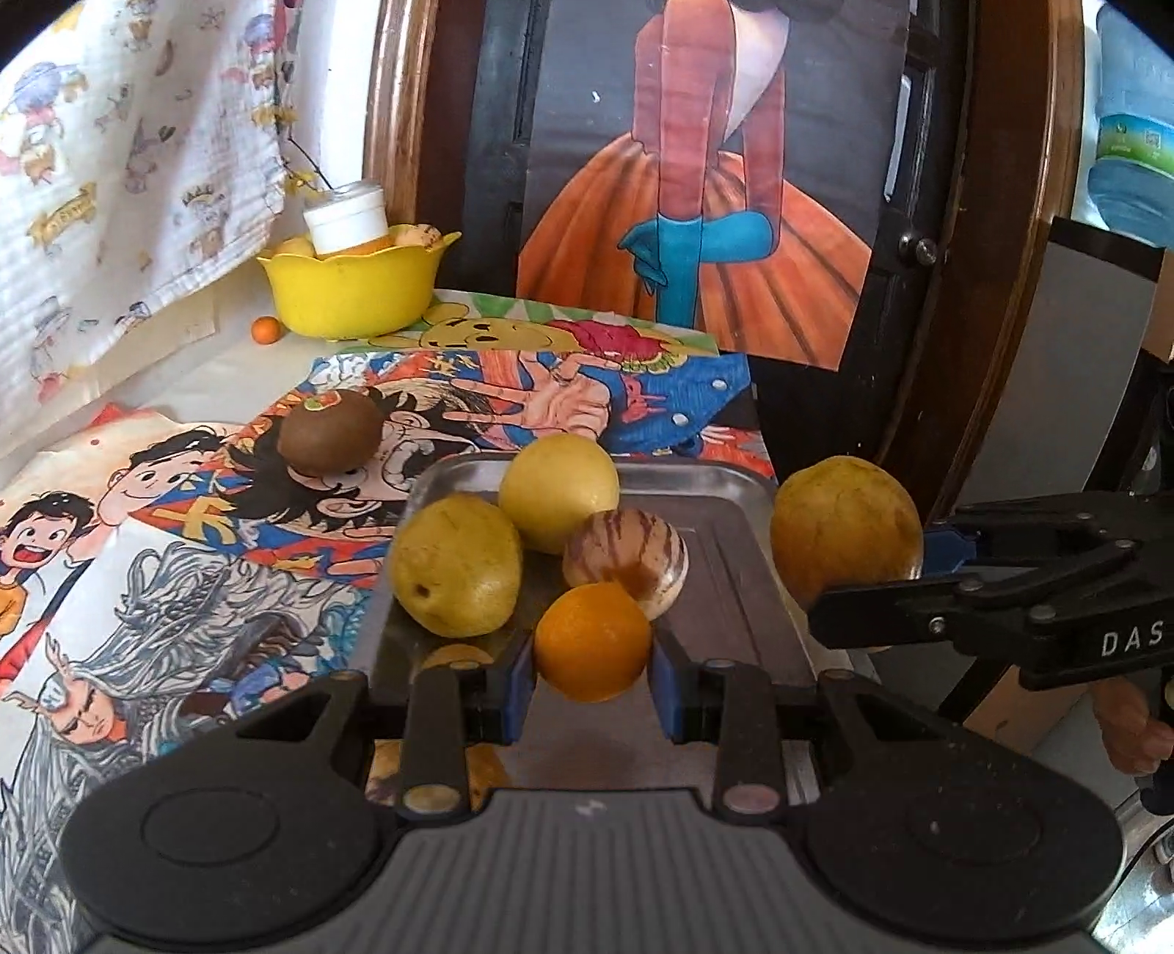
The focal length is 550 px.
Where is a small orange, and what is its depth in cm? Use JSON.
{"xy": [593, 641], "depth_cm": 13.5}
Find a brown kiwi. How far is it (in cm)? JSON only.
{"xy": [332, 432], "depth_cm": 27.9}
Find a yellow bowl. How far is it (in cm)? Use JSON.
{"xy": [344, 296], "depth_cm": 44.9}
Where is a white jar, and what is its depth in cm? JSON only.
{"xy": [348, 216], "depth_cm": 43.2}
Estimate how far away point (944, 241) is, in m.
0.747
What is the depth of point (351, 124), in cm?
51.4
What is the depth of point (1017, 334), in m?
0.581
